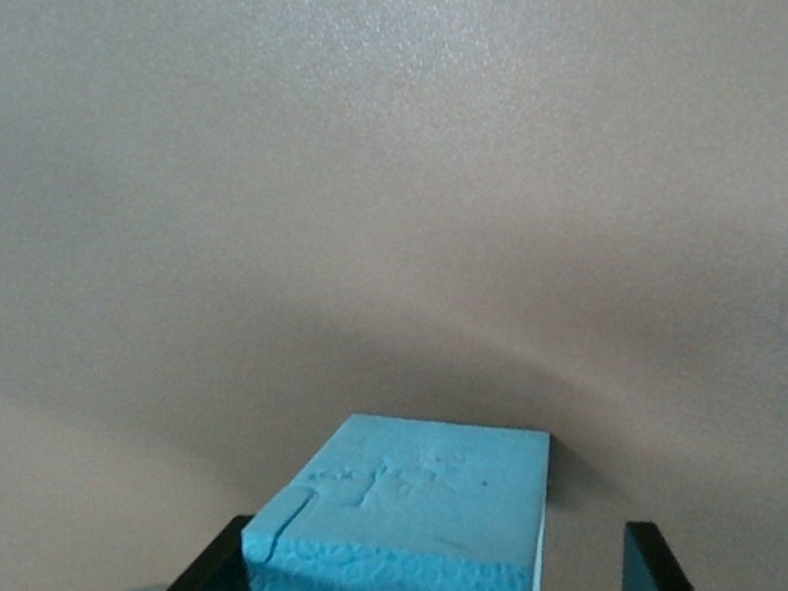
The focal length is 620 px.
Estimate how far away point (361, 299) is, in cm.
17.3
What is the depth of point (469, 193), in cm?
16.1
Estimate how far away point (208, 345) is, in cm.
18.3
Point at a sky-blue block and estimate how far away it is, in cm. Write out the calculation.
Location: (393, 560)
Edges: (245, 555), (539, 555)
Span in the image = 539 - 245 = 294 px
Real span: about 5.9 cm
Depth = focal length * real span / span in the image = 620 * 5.9 / 294 = 12.4 cm
